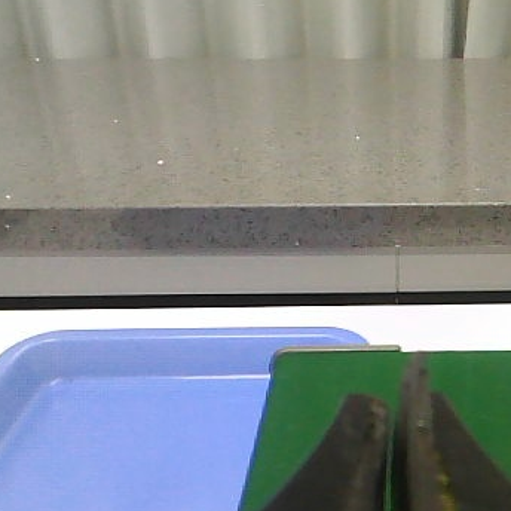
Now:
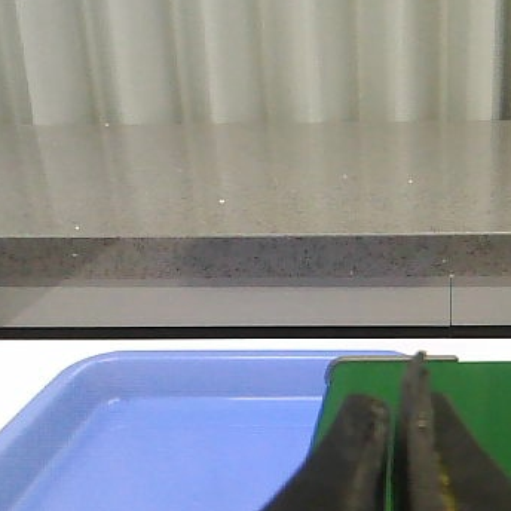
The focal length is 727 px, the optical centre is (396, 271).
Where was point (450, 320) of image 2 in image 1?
[397, 286]
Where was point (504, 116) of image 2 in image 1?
[455, 54]
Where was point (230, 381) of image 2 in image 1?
[176, 359]
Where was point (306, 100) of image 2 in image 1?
[249, 36]
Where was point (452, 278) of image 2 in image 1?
[397, 248]
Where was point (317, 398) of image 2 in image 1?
[263, 377]
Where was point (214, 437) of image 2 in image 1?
[161, 421]
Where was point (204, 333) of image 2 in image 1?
[148, 302]
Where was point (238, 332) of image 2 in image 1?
[183, 300]
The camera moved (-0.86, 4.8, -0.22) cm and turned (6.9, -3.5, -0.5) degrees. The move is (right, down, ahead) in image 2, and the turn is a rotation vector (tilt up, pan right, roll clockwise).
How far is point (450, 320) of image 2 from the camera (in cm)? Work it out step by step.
In image 1: (397, 286)
Lens distortion: small
Corrected for the turn = (397, 286) rotated by (-6.9, 3.5, 0.5) degrees = (441, 375)
Parallax in y = 375 - 320 = 55 px
Pixels from centre = 375 - 271 = 104 px
Depth = (focal length * move down - pixels from centre * move ahead) / parallax = (727 * 4.8 - 104 * (-0.22)) / 55 = (3489.6 - (-22.88)) / 55 = 3512.48 / 55 = 63.9 cm
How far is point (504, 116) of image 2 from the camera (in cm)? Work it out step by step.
In image 1: (455, 54)
Lens distortion: small
Corrected for the turn = (455, 54) rotated by (-6.9, 3.5, 0.5) degrees = (499, 146)
Parallax in y = 146 - 116 = 30 px
Pixels from centre = 146 - 271 = -125 px
Depth = (focal length * move down - pixels from centre * move ahead) / parallax = (727 * 4.8 - (-125) * (-0.22)) / 30 = (3489.6 - 27.5) / 30 = 3462.1 / 30 = 115.4 cm
